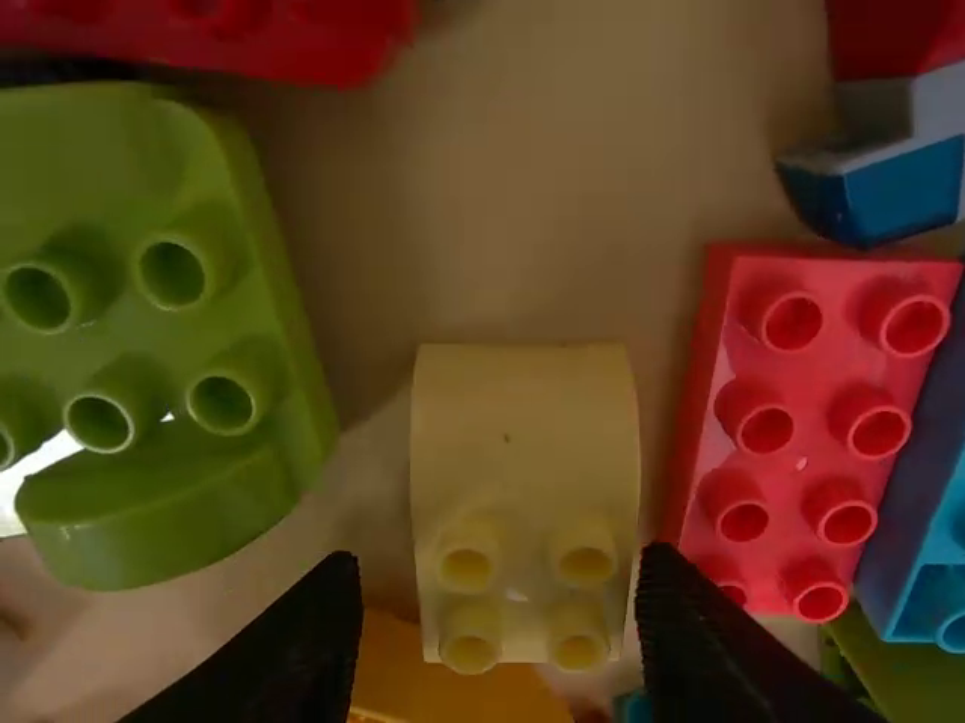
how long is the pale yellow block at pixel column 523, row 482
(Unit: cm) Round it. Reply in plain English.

At full length, the pale yellow block at pixel column 523, row 482 measures close to 5 cm.

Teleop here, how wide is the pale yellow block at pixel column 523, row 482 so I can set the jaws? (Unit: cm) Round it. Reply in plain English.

In reality, the pale yellow block at pixel column 523, row 482 is 3 cm wide.

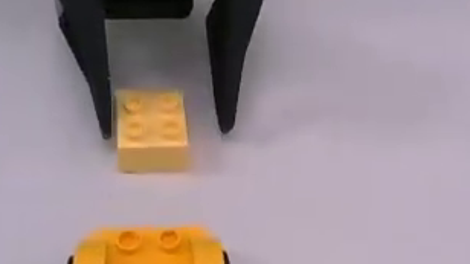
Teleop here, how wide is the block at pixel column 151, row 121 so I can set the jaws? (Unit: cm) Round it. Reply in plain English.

In reality, the block at pixel column 151, row 121 is 3 cm wide.

